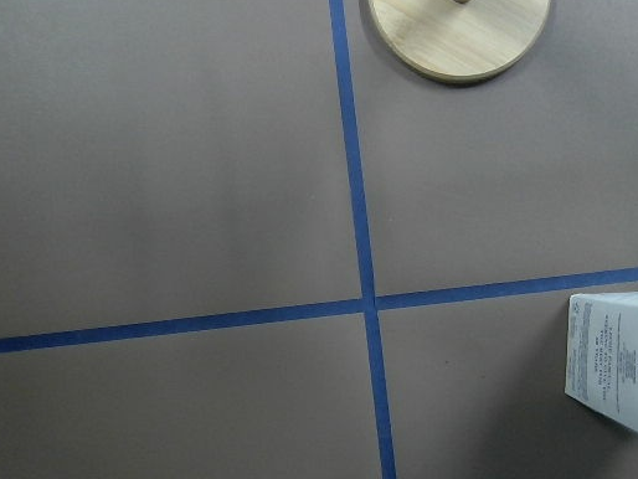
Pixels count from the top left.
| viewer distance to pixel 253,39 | 41.3 cm |
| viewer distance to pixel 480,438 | 39.7 cm |
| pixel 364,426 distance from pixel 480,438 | 8.3 cm |
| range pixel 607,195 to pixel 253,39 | 27.5 cm |
